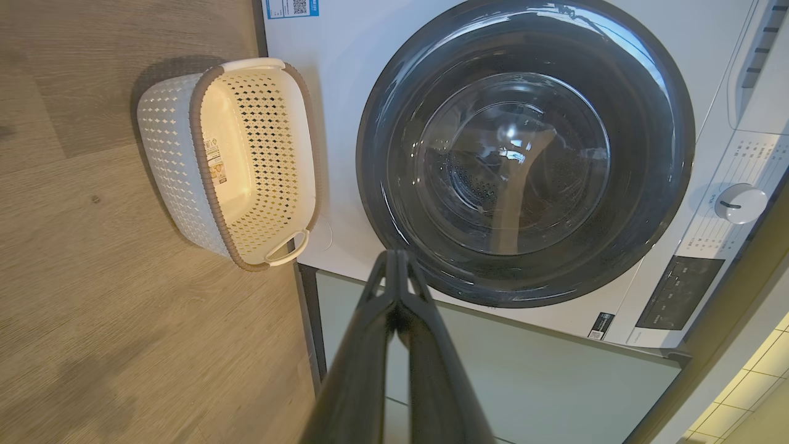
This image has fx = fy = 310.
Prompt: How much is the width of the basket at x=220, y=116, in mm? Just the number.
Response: 250

